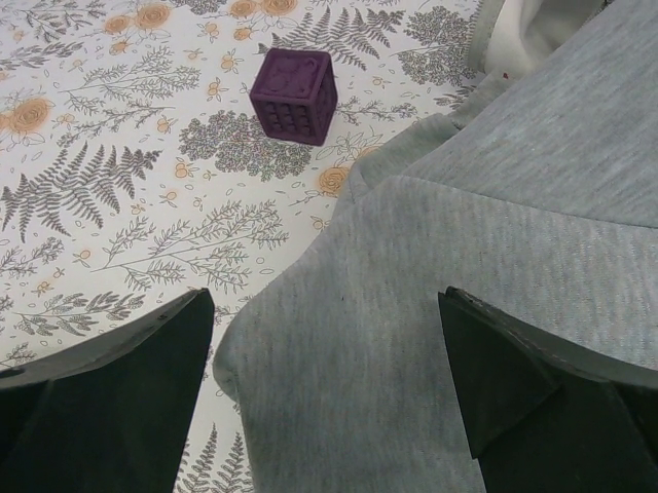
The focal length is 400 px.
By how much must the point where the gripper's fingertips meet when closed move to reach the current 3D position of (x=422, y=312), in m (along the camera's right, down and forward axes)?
(0.041, 0.009, 0.023)

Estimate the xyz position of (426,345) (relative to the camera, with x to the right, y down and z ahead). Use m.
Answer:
(0.040, 0.039, 0.168)

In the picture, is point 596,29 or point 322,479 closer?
point 322,479

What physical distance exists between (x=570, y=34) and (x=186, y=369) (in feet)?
1.207

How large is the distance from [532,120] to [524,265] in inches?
2.33

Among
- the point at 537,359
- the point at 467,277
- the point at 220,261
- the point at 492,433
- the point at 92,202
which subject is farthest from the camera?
the point at 92,202

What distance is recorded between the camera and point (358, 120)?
1.192 feet

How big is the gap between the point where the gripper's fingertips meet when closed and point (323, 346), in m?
0.021

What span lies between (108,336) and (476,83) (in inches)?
14.62

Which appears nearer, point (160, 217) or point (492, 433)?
point (492, 433)

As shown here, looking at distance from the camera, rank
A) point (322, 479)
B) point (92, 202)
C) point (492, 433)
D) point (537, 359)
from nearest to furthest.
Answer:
point (537, 359) → point (492, 433) → point (322, 479) → point (92, 202)

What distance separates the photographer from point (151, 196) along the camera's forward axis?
0.356 meters

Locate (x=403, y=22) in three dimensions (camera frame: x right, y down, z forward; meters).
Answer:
(0.075, -0.234, 0.404)

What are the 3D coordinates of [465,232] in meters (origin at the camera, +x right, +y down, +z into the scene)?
(0.055, -0.008, 0.164)

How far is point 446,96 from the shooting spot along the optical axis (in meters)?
0.364

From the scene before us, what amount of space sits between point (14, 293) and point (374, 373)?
0.330 meters

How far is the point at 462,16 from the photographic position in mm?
398

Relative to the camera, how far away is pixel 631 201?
14.1 cm

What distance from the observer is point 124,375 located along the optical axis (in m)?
0.086

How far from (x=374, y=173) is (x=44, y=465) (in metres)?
0.282

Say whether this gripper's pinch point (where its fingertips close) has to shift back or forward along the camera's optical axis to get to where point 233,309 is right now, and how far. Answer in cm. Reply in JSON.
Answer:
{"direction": "forward", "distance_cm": 16.0}

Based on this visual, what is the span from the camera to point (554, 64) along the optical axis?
0.544ft

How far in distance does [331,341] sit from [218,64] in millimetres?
356

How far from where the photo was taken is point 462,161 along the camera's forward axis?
6.62 inches

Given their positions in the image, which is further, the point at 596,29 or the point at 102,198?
the point at 102,198

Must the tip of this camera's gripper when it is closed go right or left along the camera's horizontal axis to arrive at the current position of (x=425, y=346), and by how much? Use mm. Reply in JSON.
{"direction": "right", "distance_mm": 41}

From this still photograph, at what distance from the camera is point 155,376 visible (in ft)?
0.332
